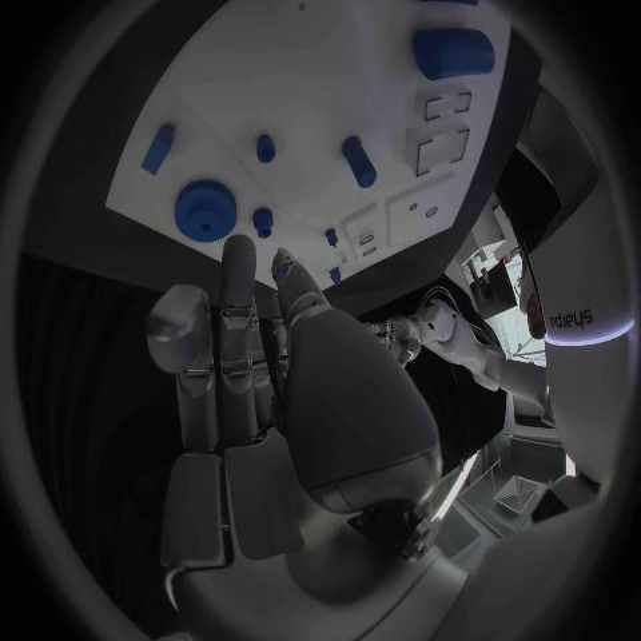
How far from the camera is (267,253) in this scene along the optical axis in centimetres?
22.0

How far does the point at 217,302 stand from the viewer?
284 mm

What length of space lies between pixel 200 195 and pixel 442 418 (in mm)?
1459

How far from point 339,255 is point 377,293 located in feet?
0.990

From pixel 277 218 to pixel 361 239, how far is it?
12.8 cm

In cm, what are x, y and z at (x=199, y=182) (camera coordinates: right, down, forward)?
(-9.2, -8.6, 10.6)

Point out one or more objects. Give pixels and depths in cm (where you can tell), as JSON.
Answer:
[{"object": "gear", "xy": [203, 208], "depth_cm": 11.6}, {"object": "board", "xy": [321, 80]}]

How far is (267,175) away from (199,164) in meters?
0.054

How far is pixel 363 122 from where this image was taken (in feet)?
0.318

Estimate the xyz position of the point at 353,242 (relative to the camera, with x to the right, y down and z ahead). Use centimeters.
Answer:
(5.2, -8.9, 24.6)

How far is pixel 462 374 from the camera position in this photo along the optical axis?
1.077m

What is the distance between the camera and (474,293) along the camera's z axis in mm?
1358

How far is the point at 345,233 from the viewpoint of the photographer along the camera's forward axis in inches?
9.04

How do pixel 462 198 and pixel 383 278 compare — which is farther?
pixel 383 278

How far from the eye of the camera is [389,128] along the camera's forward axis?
10.6 centimetres

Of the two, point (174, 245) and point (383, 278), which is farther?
point (383, 278)

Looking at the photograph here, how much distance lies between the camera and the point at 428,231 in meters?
0.279

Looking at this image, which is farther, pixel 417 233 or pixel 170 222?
pixel 417 233
